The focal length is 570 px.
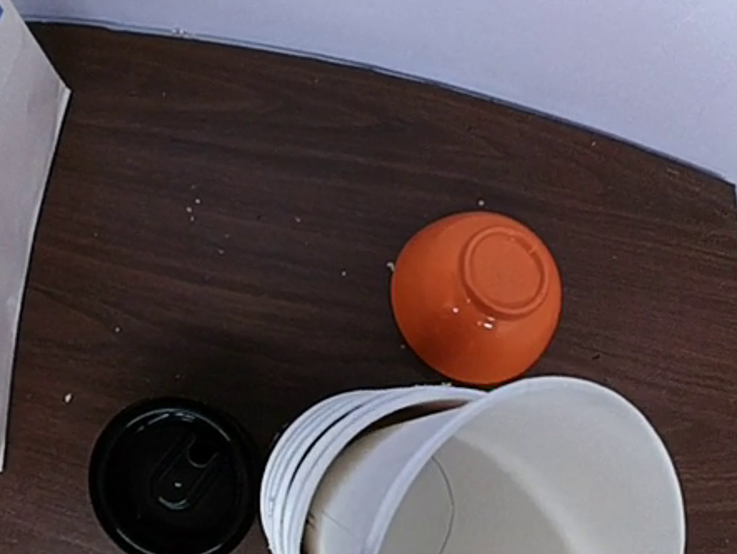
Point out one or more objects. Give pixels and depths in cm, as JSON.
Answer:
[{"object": "orange bowl", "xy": [476, 294], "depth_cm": 31.9}, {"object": "white paper cup", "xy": [532, 536], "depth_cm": 15.4}]

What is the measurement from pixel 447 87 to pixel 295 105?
128 mm

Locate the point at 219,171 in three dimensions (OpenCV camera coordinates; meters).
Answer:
(-0.102, -0.073, 0.377)

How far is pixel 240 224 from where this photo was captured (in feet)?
1.20

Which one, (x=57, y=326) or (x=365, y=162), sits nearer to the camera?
(x=57, y=326)

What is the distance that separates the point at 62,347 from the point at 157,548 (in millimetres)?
145

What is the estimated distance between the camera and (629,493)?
0.13m

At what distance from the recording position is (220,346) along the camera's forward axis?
1.109 feet

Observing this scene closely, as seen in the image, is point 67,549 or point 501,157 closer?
point 67,549

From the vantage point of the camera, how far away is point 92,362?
0.32 metres

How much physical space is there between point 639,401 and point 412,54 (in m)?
0.31

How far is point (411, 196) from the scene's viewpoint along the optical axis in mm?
395

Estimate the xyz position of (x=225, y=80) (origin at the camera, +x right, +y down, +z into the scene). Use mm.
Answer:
(-107, -149, 403)

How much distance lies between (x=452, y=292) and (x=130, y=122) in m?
0.26

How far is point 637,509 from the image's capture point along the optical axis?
0.412ft

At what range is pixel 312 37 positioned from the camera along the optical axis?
1.364ft

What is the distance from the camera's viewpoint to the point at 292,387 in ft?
1.11

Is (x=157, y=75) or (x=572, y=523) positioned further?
(x=157, y=75)
